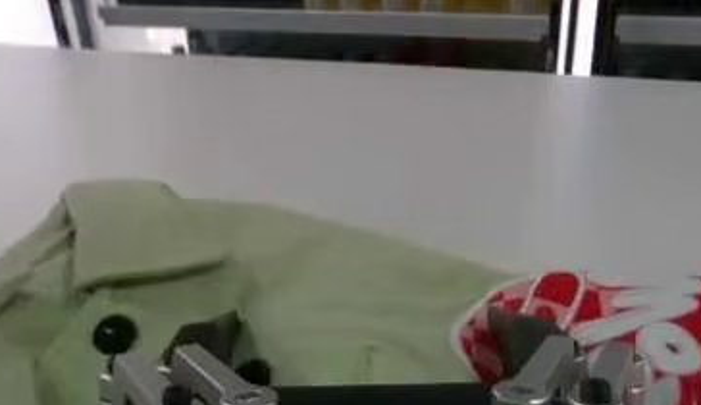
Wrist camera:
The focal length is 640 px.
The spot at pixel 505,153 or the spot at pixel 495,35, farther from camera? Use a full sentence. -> Of the spot at pixel 505,153 and the spot at pixel 495,35, the camera is farther from the spot at pixel 495,35.
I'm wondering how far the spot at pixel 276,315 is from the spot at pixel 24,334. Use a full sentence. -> The estimated distance from the spot at pixel 276,315 to the spot at pixel 24,334 is 3.9 in.
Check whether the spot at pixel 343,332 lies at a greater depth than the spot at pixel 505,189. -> no
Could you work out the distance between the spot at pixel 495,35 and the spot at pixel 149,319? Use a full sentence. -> The estimated distance from the spot at pixel 149,319 to the spot at pixel 495,35 is 34.3 in.
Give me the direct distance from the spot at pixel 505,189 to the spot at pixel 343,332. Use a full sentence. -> Between the spot at pixel 505,189 and the spot at pixel 343,332, the distance is 5.9 in.
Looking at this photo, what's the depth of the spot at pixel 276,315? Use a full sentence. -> The camera sees the spot at pixel 276,315 at a depth of 10.2 in.
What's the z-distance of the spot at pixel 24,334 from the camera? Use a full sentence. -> From the look of it, the spot at pixel 24,334 is 9.9 in from the camera.
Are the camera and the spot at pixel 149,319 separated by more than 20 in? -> no
